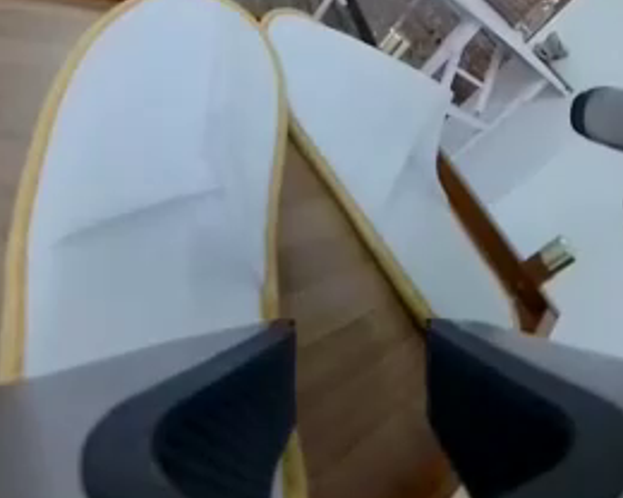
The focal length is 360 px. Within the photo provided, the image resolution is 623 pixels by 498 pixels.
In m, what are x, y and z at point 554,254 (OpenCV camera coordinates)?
(0.175, 0.013, 0.233)

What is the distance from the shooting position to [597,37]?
75.6 cm

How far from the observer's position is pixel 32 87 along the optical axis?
0.130m

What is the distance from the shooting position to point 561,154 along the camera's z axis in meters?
0.877

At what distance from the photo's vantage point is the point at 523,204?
3.235ft

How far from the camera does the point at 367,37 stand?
2.075 meters

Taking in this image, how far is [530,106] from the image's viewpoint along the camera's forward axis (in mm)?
948

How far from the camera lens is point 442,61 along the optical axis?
2.294 feet

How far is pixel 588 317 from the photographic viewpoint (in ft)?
2.749

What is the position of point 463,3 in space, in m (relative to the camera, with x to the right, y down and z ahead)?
(0.296, -0.475, 0.556)

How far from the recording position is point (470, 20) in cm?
60.6

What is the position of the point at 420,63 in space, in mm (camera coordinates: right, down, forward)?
(563, -959, 1650)
